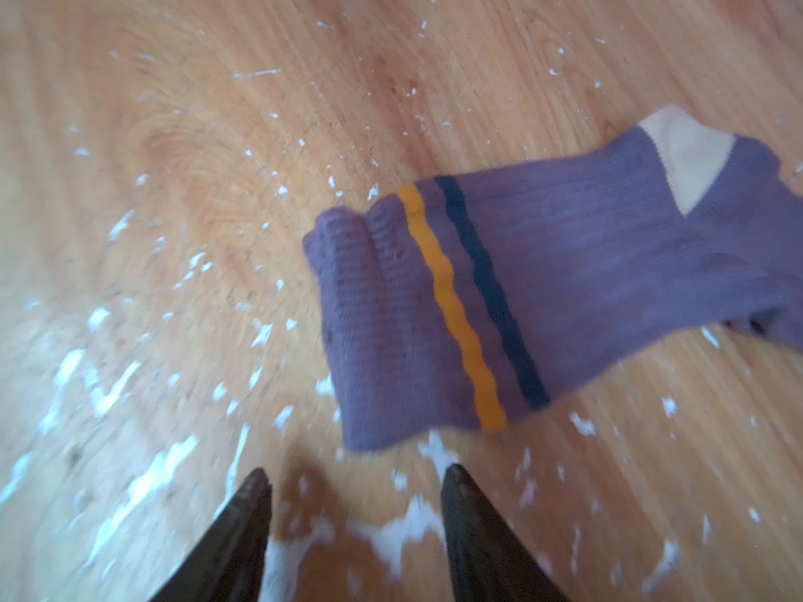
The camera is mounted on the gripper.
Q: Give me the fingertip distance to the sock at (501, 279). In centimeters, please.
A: Roughly 9.0 centimetres
